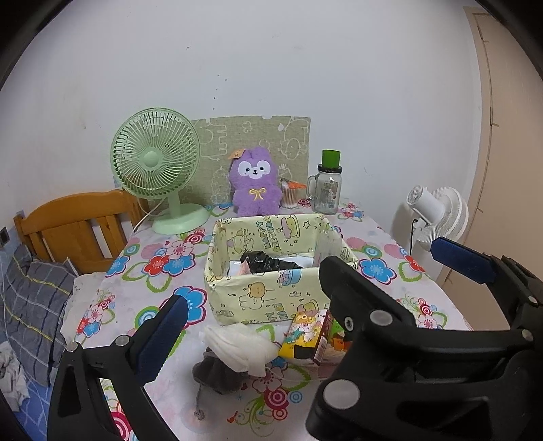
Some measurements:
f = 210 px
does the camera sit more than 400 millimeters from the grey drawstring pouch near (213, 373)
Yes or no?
no
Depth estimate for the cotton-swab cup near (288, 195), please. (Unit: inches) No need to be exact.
I'd estimate 24 inches.
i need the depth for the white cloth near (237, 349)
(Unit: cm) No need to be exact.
Somewhere near 19 centimeters.
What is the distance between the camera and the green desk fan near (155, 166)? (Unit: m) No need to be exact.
Approximately 0.38 meters.
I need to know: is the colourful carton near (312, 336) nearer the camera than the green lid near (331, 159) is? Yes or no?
yes
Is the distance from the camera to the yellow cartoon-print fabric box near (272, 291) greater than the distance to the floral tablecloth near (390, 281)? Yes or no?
no
